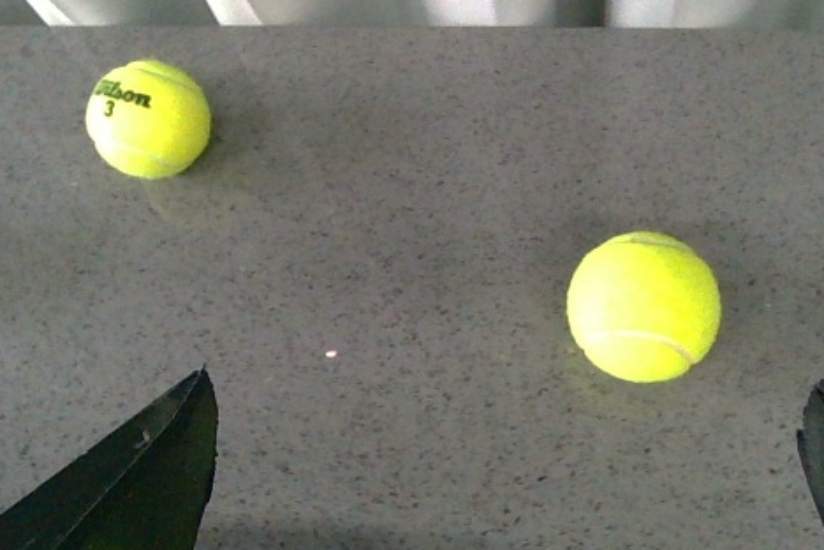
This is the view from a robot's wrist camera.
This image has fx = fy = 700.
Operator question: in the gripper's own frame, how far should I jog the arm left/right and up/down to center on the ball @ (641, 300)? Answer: 3.1 in right, 4.0 in down
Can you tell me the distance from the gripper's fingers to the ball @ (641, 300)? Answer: 8.4 in
